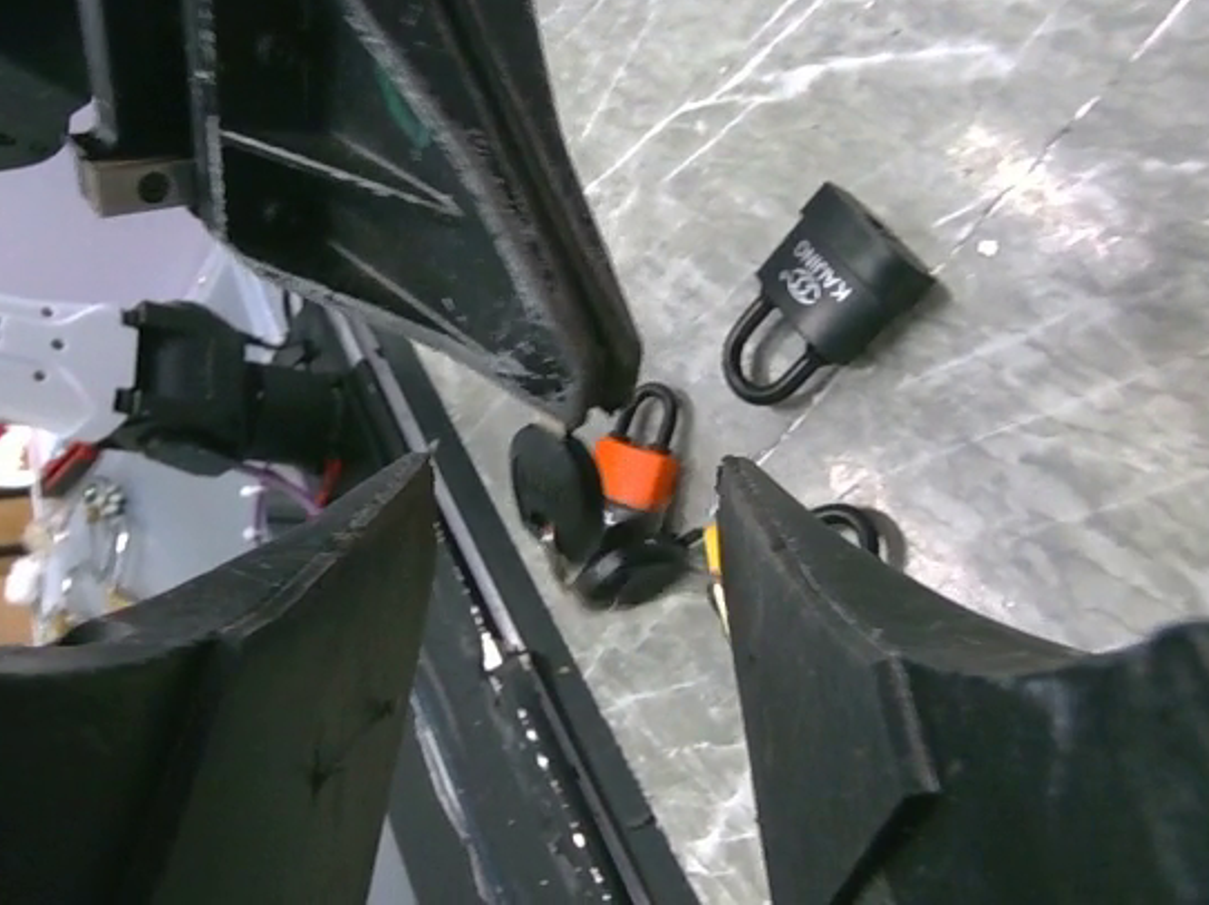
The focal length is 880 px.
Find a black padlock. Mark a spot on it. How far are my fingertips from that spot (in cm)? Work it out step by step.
Where the fingertips would meet: pixel (575, 474), depth: about 14.9 cm
Black padlock: pixel (842, 275), depth: about 32.5 cm
Ahead = object depth - fingertip depth = 32.5 - 14.9 = 17.6 cm
Right of the fingertips: about 9.2 cm
Down from the fingertips: about -5.2 cm
Distance = sqrt(ahead^2 + right^2 + down^2) = sqrt(17.6^2 + 9.2^2 + (-5.2)^2) = 20.5 cm
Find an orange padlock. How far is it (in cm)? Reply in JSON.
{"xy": [639, 471], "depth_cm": 38.2}
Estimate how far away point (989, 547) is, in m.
0.296
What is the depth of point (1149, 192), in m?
0.284
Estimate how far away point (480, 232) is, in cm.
13.5
